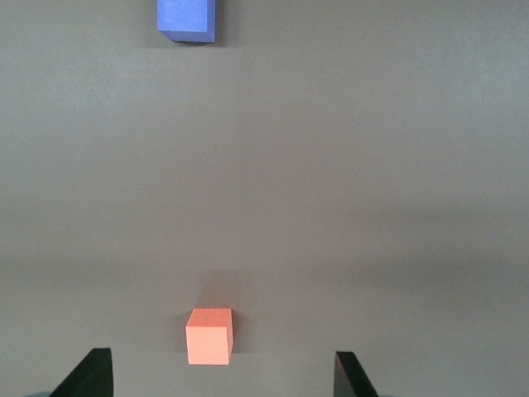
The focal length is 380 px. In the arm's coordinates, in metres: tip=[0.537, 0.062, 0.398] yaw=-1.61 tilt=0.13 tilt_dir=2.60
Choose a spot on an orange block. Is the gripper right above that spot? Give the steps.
Orange block: pixel (208, 327)
Spot straight below the gripper: (258, 199)
Gap right in the picture ≈ -0.072 m
Gap up in the picture ≈ -0.182 m
Picture right, in the arm's axes = (cos(yaw), sin(yaw)) = (cos(-1.61), sin(-1.61)) = (-0.039, -0.999)
Picture up, in the arm's axes = (-sin(yaw), cos(yaw)) = (0.999, -0.039)
Move = gap right × picture right + gap up × picture up = -0.072 × (-0.039, -0.999) + (-0.182) × (0.999, -0.039) = (-0.179, 0.079) m
Target = tip + move = (0.537, 0.062) + (-0.179, 0.079) = (0.358, 0.141) m
Length of the move = √((-0.179)² + 0.079²) = 0.196 m
Lined up (within 0.02 m)? 0.196 ≥ 0.02, so no
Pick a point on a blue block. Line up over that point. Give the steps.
Blue block: pixel (185, 4)
Spot straight below the gripper: (258, 199)
Gap right in the picture ≈ -0.083 m
Gap up in the picture ≈ 0.242 m
Picture right, in the arm's axes = (cos(yaw), sin(yaw)) = (cos(-1.61), sin(-1.61)) = (-0.039, -0.999)
Picture up, in the arm's axes = (-sin(yaw), cos(yaw)) = (0.999, -0.039)
Move = gap right × picture right + gap up × picture up = -0.083 × (-0.039, -0.999) + 0.242 × (0.999, -0.039) = (0.245, 0.073) m
Target = tip + move = (0.537, 0.062) + (0.245, 0.073) = (0.782, 0.135) m
Length of the move = √(0.245² + 0.073²) = 0.256 m
Already lined up (within 0.02 m)? 0.256 ≥ 0.02, so no
